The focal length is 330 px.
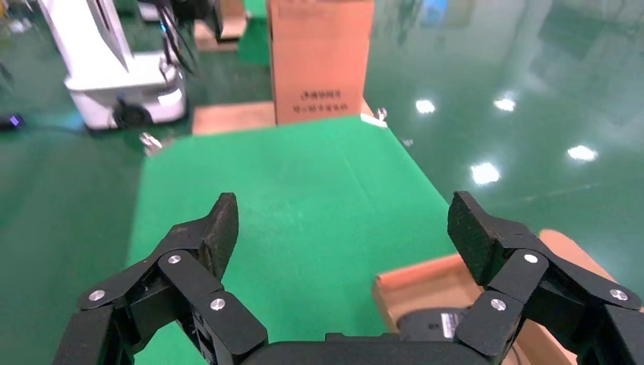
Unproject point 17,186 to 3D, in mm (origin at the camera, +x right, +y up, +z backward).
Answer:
(-1514, -3, -1618)

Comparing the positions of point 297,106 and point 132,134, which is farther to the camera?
point 132,134

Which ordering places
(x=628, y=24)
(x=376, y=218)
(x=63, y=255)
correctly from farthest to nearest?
(x=628, y=24) > (x=63, y=255) > (x=376, y=218)

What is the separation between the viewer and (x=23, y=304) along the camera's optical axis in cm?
116.9

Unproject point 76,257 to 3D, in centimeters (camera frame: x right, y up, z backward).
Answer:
(-99.9, -28.7, -132.3)

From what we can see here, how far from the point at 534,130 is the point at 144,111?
7.657 feet

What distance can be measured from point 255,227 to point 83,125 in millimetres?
2028

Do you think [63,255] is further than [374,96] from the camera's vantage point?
No

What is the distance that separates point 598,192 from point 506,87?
105.4cm

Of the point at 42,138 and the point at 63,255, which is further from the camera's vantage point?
the point at 42,138

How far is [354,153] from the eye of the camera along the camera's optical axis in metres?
0.78

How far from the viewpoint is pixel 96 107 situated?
191.5cm

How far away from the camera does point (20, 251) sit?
4.387ft

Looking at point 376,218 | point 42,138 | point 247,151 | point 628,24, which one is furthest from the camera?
point 628,24

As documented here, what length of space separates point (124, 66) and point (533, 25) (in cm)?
363.5

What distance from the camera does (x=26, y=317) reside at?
113.5 centimetres

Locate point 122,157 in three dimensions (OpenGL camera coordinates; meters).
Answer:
(-1.113, 0.156, -1.818)

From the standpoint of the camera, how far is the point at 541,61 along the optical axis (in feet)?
8.74

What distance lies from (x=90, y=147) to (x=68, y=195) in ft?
1.33

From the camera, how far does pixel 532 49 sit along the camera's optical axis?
2837 millimetres

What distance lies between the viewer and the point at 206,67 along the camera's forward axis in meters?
2.70

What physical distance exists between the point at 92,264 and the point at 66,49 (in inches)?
47.26

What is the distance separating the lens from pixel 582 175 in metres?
1.64
